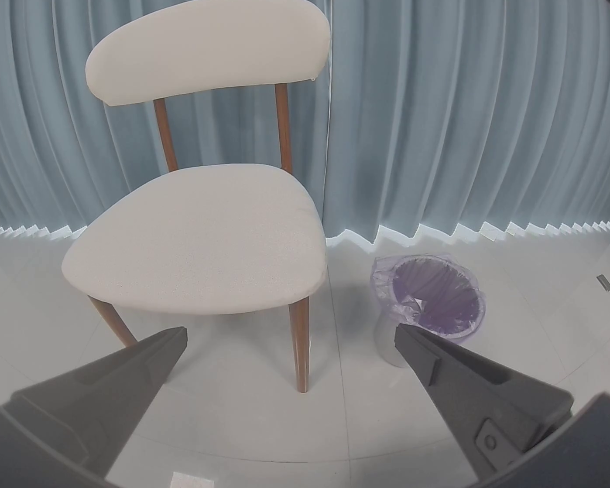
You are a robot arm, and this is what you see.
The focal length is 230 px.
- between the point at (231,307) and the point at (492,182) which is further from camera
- The point at (492,182)
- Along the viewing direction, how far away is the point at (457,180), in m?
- 0.803 m
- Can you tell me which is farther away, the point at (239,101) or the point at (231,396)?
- The point at (239,101)
